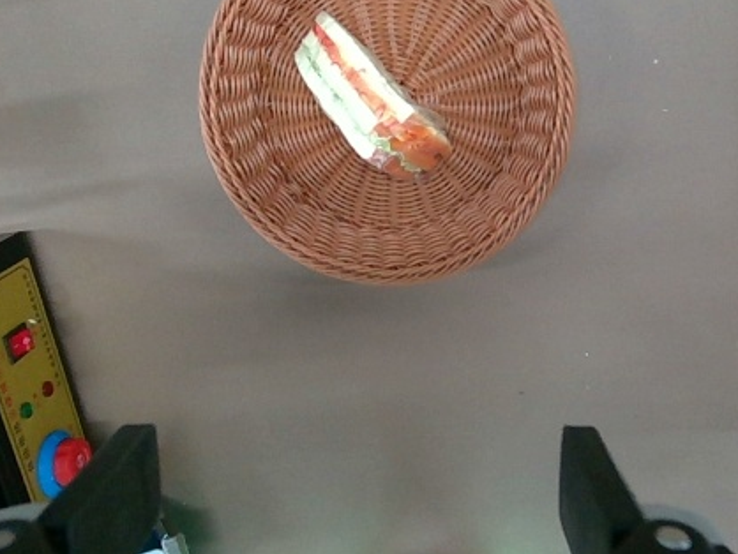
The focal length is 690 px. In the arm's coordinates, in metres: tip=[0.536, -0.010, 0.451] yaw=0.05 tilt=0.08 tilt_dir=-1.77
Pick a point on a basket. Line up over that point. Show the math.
Basket: at (456, 18)
Spot straight below the gripper: (405, 174)
Gap right in the image ≈ 0.041 m
Gap up in the image ≈ 0.112 m
Image right, in the arm's axes = (cos(yaw), sin(yaw)) = (cos(0.05), sin(0.05)) = (0.999, 0.050)
Image up, in the arm's axes = (-sin(yaw), cos(yaw)) = (-0.050, 0.999)
Move = gap right × image right + gap up × image up = 0.041 × (0.999, 0.050) + 0.112 × (-0.050, 0.999) = (0.035, 0.114) m
Target = tip + move = (0.536, -0.010) + (0.035, 0.114) = (0.571, 0.104) m
Distance to move = √(0.035² + 0.114²) = 0.119 m
Lined up already (within 0.02 m)? 0.119 ≥ 0.02, so no
